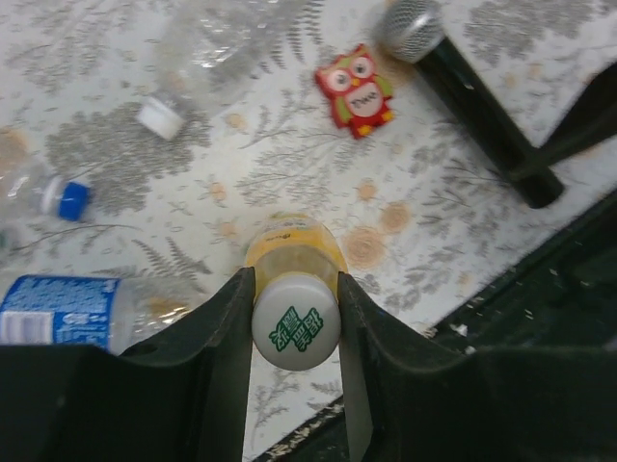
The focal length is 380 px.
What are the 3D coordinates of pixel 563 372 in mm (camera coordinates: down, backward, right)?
(12, -33, 23)

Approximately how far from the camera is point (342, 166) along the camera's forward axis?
1.131 ft

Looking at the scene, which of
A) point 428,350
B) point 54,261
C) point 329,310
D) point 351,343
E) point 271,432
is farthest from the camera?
point 271,432

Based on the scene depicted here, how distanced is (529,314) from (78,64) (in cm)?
48.7

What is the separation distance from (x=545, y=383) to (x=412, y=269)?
347 mm

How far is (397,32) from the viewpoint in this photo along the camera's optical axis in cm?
30.1

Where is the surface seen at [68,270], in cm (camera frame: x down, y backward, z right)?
(3.1, -31.3, -19.4)

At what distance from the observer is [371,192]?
35.2 cm

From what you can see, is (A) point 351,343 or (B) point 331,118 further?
(B) point 331,118

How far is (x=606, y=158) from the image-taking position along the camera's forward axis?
1.289ft

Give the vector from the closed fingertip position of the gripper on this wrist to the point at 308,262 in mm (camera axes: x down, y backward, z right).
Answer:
(-7, -6, 4)

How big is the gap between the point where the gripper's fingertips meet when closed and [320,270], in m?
0.01

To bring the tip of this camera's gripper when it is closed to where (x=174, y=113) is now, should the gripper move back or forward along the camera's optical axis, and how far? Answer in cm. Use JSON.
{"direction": "forward", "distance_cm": 12.8}

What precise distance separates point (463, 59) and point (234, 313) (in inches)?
12.35

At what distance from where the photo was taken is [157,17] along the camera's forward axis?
305 millimetres

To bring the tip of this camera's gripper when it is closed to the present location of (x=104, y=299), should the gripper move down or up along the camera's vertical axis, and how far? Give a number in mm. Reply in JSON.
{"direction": "down", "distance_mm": 30}

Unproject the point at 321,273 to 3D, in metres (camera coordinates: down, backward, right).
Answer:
(0.016, -0.150, 0.008)

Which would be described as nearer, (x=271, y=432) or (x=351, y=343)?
(x=351, y=343)

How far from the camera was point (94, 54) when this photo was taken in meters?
0.30

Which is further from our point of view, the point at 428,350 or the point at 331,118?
the point at 331,118

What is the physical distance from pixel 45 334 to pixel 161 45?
24.0 centimetres

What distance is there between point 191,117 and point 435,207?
0.24 meters

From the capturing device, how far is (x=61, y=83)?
0.977 feet

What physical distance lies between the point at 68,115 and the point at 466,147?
13.87 inches

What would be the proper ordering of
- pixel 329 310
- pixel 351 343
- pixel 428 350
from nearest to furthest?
1. pixel 428 350
2. pixel 351 343
3. pixel 329 310

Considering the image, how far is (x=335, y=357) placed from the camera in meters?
0.36

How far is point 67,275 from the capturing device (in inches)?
12.35
